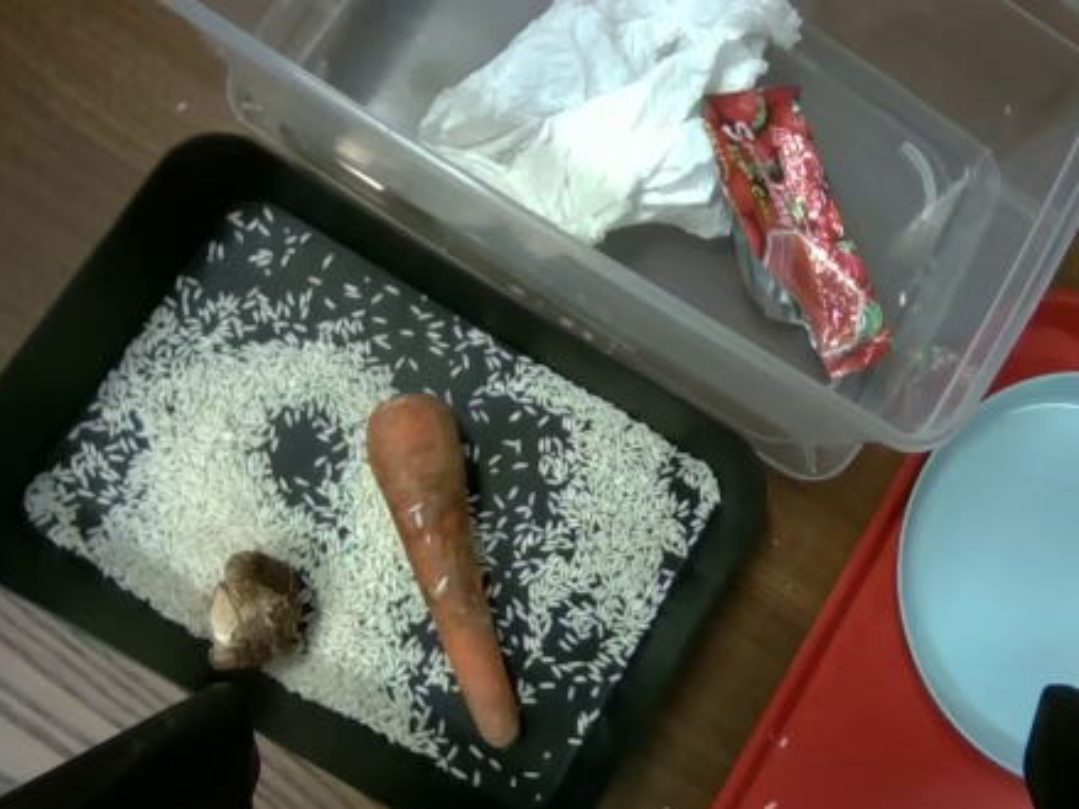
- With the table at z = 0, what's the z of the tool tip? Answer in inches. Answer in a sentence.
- The tips are 9.9 inches up.
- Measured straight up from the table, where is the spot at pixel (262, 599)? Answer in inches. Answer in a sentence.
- Its height is 1.4 inches.
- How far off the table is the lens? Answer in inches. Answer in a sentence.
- The camera is at 13.8 inches.
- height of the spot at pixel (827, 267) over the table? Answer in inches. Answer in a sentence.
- It's 0.7 inches up.
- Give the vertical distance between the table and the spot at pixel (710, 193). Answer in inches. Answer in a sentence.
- It's 1.1 inches up.
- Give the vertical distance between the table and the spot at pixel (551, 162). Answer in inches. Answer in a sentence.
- Its height is 1.0 inches.
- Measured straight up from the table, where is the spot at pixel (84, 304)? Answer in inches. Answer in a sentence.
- Its height is 1.3 inches.
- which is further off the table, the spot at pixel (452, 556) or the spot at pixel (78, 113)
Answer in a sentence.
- The spot at pixel (452, 556) is higher.
